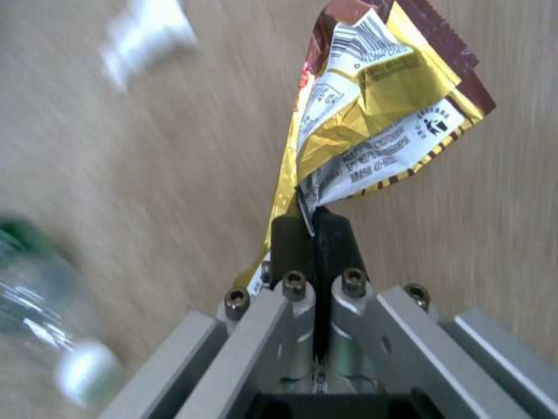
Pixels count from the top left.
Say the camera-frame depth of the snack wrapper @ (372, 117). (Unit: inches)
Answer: 4.5 inches from the camera.
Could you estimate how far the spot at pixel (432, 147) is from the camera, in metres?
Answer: The depth is 0.116 metres.
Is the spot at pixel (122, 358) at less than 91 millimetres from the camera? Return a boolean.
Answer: False
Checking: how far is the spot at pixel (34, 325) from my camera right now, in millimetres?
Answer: About 228 millimetres from the camera.
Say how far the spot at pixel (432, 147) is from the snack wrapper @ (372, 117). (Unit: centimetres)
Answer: That's roughly 2.7 centimetres.
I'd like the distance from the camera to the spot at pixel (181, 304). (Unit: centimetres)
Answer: 20.1 centimetres.
